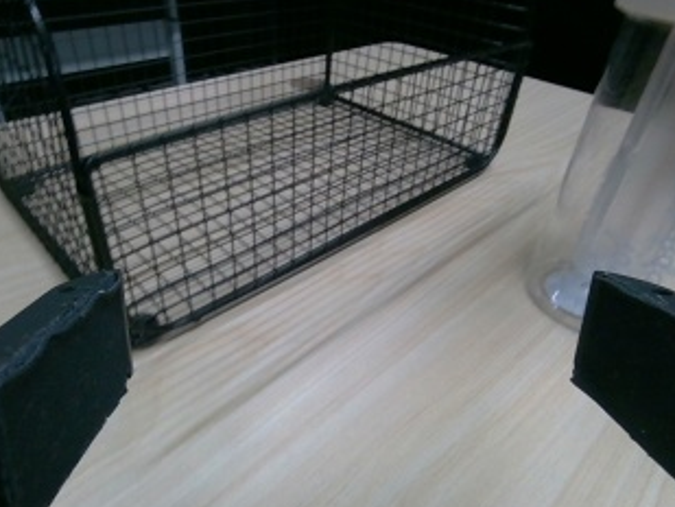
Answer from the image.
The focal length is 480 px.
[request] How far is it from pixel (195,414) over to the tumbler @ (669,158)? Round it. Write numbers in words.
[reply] Twenty-two centimetres.
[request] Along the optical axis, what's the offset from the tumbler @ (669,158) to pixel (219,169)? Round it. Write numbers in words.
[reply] Eighteen centimetres.
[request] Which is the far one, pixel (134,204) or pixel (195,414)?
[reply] Pixel (134,204).
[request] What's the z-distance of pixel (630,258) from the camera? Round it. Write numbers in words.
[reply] Twenty-two centimetres.
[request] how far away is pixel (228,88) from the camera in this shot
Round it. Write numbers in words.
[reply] Fifty-three centimetres.
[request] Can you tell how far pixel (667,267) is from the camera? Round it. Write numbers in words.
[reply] Twenty-two centimetres.
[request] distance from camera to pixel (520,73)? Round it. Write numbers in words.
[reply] Thirty-six centimetres.
